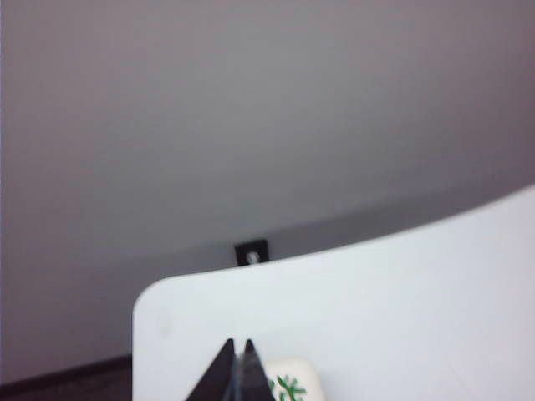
What offset, measured in the gripper's frame, separates the fingertips from the foam mahjong seen at column 288, row 387? (Unit: centimetres)
right: 2 cm, then down: 24 cm, then forward: 16 cm
